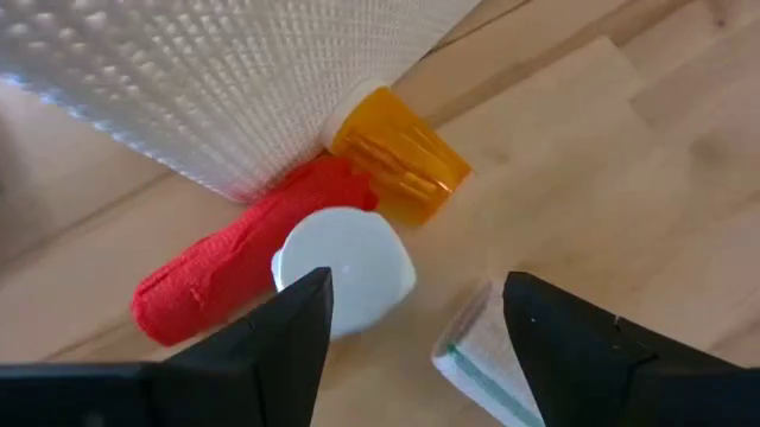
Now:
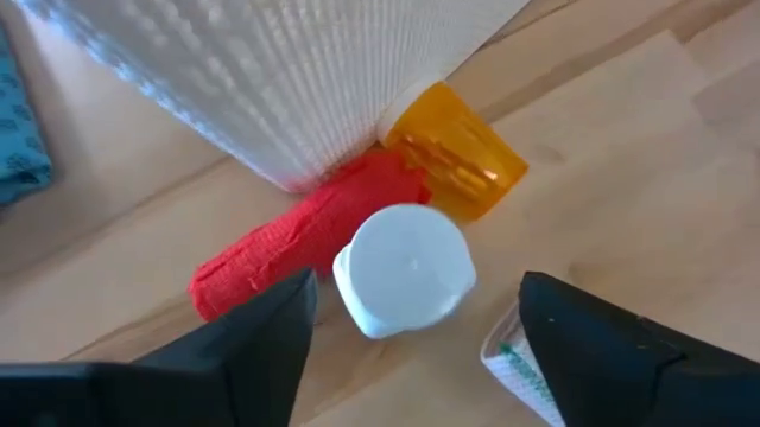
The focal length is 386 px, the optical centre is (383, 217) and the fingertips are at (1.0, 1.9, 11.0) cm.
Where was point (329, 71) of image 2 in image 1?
[253, 80]
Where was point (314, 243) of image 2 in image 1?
[258, 251]
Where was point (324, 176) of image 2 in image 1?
[269, 184]
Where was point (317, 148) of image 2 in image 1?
[255, 157]
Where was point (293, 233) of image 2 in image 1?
[237, 241]
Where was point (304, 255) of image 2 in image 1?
[248, 263]
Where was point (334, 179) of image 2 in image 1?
[279, 187]
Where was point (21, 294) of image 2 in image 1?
out of view
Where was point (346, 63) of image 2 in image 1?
[271, 70]
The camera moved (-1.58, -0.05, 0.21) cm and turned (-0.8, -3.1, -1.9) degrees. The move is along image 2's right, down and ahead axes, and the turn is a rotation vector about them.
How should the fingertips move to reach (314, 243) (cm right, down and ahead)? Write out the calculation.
In image 1: (258, 251)
Lens distortion: small
Without the rotation = (258, 251) rotated by (0.8, 3.1, 1.9) degrees = (280, 241)
Disparity in x = 280 − 314 = -34 px
Pixels from centre = 280 − 383 = -103 px
Depth = (focal length × move right − pixels from centre × move ahead) ÷ disparity = (386 × (-1.58) − (-103) × 0.21) ÷ (-34) = (-609.88 − (-21.63)) ÷ (-34) = -588.25 ÷ (-34) = 17.3 cm
Right of the camera = (x − centre x) × depth ÷ focal length = (314 − 383) × 17.3 ÷ 386 = -3.1 cm
Down from the camera = (y − centre y) × depth ÷ focal length = (243 − 217) × 17.3 ÷ 386 = 1.2 cm
Offset = (right, down, depth) − fingertips = (-3.1, 1.2, 17.3) − (1.0, 1.9, 11.0) = (-4.1, -0.7, 6.3) cm
Would the fingertips close on that exact spot? no
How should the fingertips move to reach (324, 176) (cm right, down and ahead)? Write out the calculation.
In image 1: (269, 184)
Lens distortion: small
Without the rotation = (269, 184) rotated by (0.8, 3.1, 1.9) degrees = (292, 176)
Disparity in x = 292 − 324 = -32 px
Pixels from centre = 292 − 383 = -91 px
Depth = (focal length × move right − pixels from centre × move ahead) ÷ disparity = (386 × (-1.58) − (-91) × 0.21) ÷ (-32) = (-609.88 − (-19.11)) ÷ (-32) = -590.77 ÷ (-32) = 18.5 cm
Right of the camera = (x − centre x) × depth ÷ focal length = (324 − 383) × 18.5 ÷ 386 = -2.8 cm
Down from the camera = (y − centre y) × depth ÷ focal length = (176 − 217) × 18.5 ÷ 386 = -2.0 cm
Offset = (right, down, depth) − fingertips = (-2.8, -2.0, 18.5) − (1.0, 1.9, 11.0) = (-3.8, -3.9, 7.5) cm
Would the fingertips close on that exact spot? no
